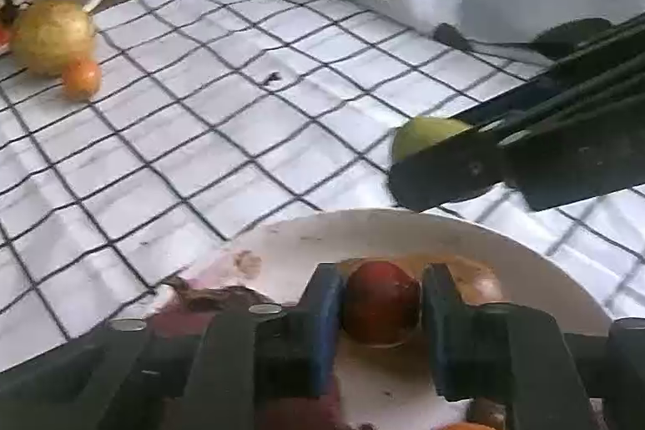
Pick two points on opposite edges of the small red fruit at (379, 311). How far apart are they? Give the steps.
Physical size ≈ 2.0 cm
Endpoints: (378, 345), (383, 261)
Apparent size = sqrt((383 - 378)^2 + (345 - 261)^2) = 84 px
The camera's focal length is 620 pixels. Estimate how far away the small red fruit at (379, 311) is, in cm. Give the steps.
Depth = focal length * physical size / apparent size = 620 * 2.0 / 84 = 14.8 cm
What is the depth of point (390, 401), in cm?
23.1
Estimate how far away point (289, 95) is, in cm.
39.5
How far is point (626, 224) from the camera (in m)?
0.32
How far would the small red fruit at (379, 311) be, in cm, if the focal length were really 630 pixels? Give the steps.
Depth = focal length * physical size / apparent size = 630 * 2.0 / 84 = 15.0 cm
